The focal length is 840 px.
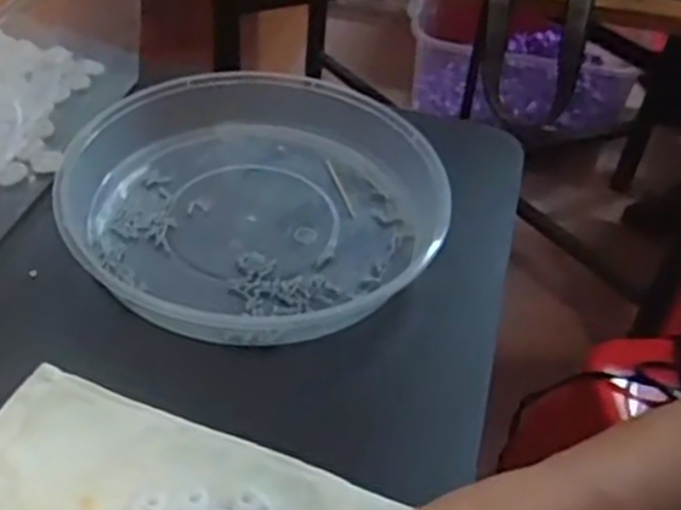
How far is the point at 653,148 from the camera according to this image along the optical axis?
1.88 m

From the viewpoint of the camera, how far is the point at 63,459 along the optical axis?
394mm

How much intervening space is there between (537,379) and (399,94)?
0.97 meters

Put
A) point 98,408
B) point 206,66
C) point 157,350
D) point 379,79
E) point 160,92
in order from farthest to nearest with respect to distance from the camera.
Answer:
point 379,79 > point 206,66 > point 160,92 > point 157,350 > point 98,408

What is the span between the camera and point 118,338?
1.529 feet

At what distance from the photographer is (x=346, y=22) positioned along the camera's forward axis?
2.06m

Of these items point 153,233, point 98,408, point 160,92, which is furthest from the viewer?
point 160,92

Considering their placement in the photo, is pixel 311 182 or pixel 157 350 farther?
pixel 311 182

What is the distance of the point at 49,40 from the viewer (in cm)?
64.3

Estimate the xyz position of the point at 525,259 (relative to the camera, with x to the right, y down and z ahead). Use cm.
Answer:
(33.8, 0.6, 160.9)

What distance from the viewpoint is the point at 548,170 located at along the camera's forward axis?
1.81 metres

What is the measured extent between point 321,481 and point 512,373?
1110 millimetres

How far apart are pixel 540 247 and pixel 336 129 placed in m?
1.09

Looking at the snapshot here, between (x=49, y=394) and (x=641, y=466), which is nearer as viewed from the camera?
(x=641, y=466)

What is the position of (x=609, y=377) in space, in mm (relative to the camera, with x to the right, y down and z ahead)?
(249, 113, 827)

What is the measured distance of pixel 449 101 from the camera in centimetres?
192.0

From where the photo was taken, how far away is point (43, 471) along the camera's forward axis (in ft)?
1.27

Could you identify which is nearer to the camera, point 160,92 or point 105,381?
point 105,381

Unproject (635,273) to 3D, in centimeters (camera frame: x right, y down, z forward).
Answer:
(46.4, 2.7, 139.8)

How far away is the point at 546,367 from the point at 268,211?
1042mm

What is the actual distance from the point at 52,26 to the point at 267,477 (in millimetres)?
424

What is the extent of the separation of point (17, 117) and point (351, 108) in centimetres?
23.8

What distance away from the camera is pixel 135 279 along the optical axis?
0.48 metres
